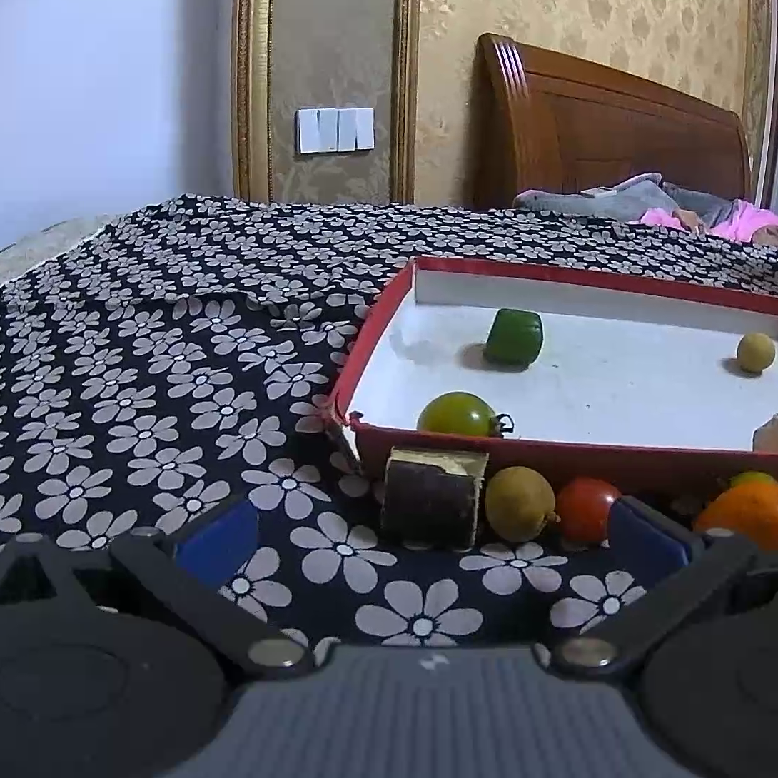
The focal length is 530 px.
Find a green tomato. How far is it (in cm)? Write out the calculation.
Position in the image: (459, 414)
Opposite edges: (423, 409), (493, 417)
Size in pixels = √((493 - 423)² + (417 - 409)²) = 70 px
Physical size ≈ 2.9 cm
Depth = focal length · physical size / size in pixels = 530 · 2.9 / 70 = 22.0 cm
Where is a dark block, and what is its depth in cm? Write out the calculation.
Position in the image: (432, 498)
Opposite edges: (427, 548), (437, 451)
Size in pixels = √((437 - 427)² + (548 - 451)²) = 98 px
Physical size ≈ 3.5 cm
Depth = focal length · physical size / size in pixels = 530 · 3.5 / 98 = 18.9 cm
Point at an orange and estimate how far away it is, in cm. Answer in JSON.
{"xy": [755, 519], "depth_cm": 14.5}
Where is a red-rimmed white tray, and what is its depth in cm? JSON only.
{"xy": [650, 470], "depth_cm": 19.6}
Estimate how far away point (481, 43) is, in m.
1.143
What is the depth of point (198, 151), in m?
0.899
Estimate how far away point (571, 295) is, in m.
0.362
